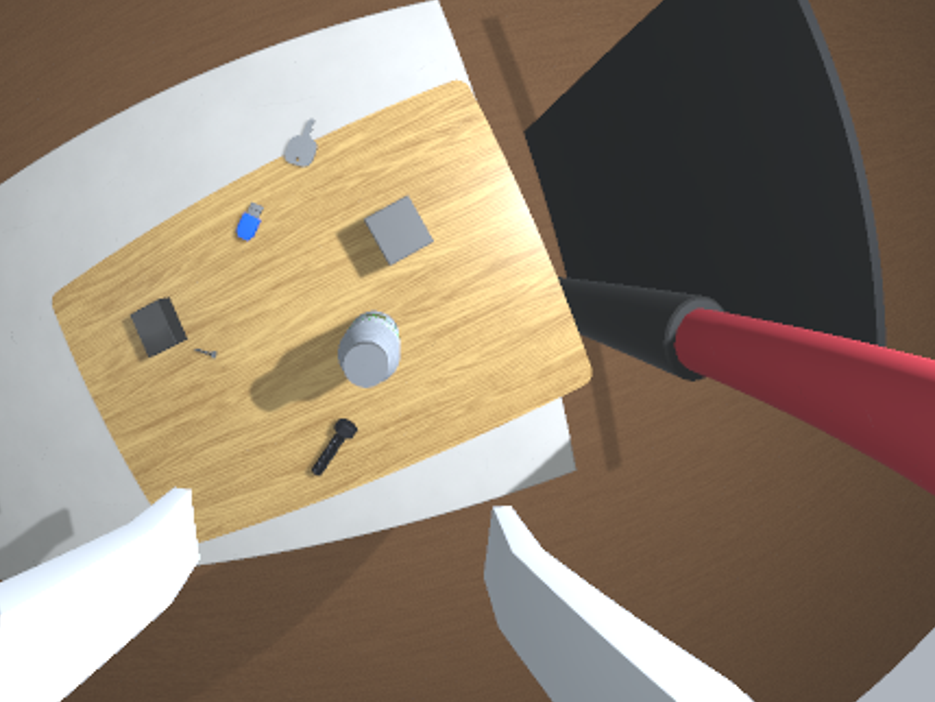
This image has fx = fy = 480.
Quick sanity check: is the bottle located at <369, 356> closer than 0.5m to the end effector tips?
=> yes
how far left-right is pixel <504, 463> relative to the hand
=> 0.126m to the right
fingertips—the block located at <158, 325> distance?
=> 0.390m
